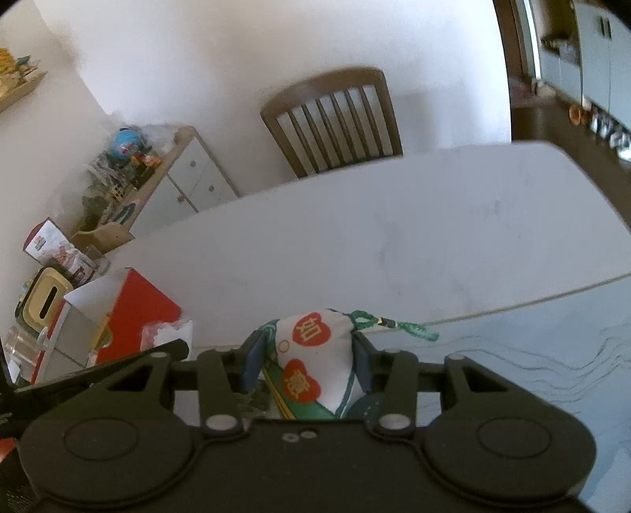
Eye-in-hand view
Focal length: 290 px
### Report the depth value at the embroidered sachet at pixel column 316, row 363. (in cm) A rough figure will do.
~12 cm

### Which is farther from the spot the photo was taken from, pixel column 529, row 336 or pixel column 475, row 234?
Pixel column 475, row 234

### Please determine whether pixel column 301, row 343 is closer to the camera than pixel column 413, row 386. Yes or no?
No

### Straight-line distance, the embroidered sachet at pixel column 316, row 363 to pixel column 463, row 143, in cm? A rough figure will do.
~125 cm

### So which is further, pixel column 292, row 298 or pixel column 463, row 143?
Pixel column 463, row 143

